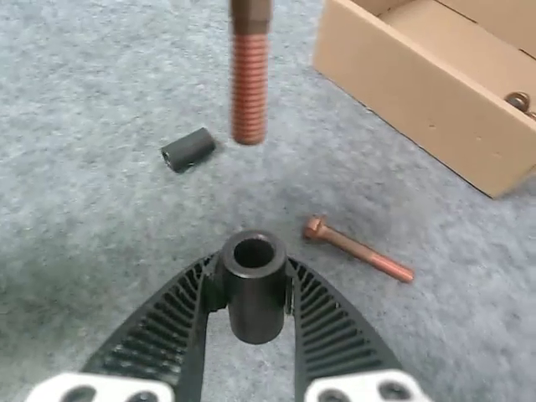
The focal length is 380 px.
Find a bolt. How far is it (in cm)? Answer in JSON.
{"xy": [315, 230], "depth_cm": 24.1}
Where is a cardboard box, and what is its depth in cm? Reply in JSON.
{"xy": [434, 66], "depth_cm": 25.2}
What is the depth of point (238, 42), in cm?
10.1
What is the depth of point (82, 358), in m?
0.204
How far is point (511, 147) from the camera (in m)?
0.245
